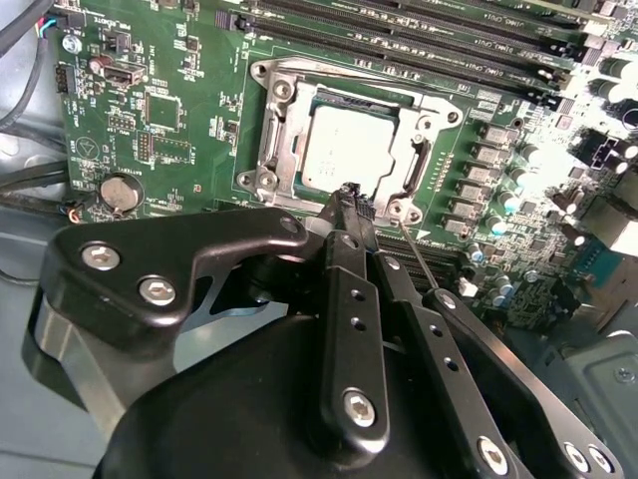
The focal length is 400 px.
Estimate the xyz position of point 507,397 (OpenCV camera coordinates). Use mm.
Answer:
(45, 38, 93)

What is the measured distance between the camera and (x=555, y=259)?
229 mm

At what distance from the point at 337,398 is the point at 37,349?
59 millimetres

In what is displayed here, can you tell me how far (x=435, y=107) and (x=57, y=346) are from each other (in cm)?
17.4

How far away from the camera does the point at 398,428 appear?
70 mm

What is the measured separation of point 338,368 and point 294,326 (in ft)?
0.062

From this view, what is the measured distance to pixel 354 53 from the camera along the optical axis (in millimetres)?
176

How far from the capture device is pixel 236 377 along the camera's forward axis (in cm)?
6.8

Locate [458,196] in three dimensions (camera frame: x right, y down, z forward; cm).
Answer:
(7.5, -2.2, 21.0)

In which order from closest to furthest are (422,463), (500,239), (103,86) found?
(422,463), (103,86), (500,239)

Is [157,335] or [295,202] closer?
[157,335]

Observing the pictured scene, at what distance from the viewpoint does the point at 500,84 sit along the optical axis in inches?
7.09

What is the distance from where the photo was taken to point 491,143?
0.628ft

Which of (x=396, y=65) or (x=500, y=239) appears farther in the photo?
(x=500, y=239)

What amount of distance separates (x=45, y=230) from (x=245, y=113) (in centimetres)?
15.0

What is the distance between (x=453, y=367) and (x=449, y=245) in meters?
0.152

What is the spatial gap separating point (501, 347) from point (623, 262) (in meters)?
0.158

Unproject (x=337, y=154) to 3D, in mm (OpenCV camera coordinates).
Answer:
(10, -41, 194)

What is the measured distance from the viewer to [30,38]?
193mm

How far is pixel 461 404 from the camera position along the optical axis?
0.072 metres

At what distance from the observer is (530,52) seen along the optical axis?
171 millimetres

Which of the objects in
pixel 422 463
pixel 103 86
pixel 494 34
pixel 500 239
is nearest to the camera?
pixel 422 463

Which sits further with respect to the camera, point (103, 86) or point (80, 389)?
point (103, 86)
